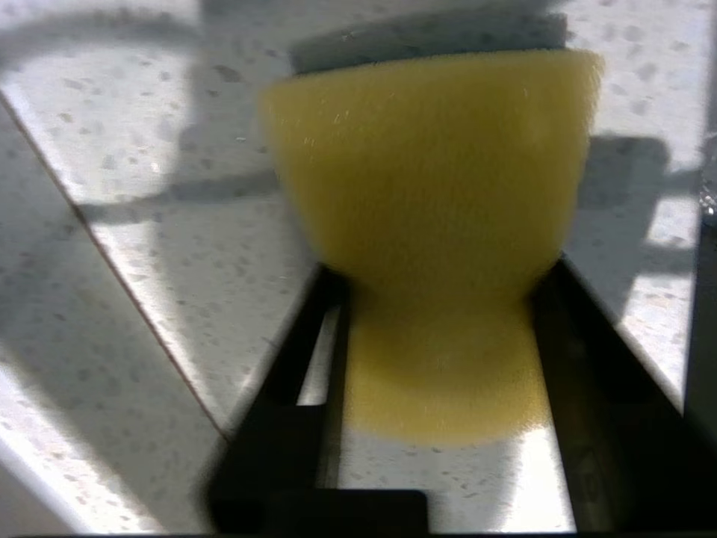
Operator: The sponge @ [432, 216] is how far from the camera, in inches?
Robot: about 3.9 in
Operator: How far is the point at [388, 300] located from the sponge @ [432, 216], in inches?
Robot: about 0.9 in
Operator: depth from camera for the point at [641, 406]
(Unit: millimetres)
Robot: about 76 mm
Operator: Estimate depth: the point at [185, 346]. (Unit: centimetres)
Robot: about 15.6 cm
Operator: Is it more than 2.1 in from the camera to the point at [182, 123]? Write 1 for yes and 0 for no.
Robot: 1
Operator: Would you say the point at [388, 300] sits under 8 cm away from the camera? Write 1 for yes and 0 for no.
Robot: 0
